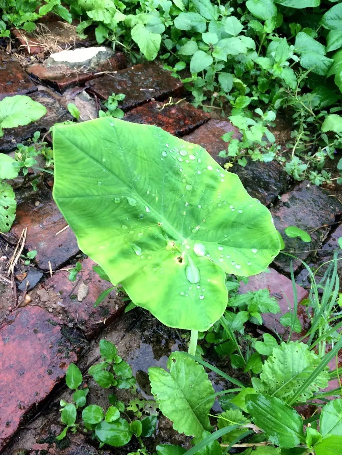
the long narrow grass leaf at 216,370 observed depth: 22.2 inches
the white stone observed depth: 40.1 inches
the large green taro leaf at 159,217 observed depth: 22.1 inches
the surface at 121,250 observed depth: 20.7 inches
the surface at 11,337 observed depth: 25.1 inches
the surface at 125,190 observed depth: 21.0 inches
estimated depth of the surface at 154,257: 21.4 inches
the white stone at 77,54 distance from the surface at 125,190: 24.9 inches
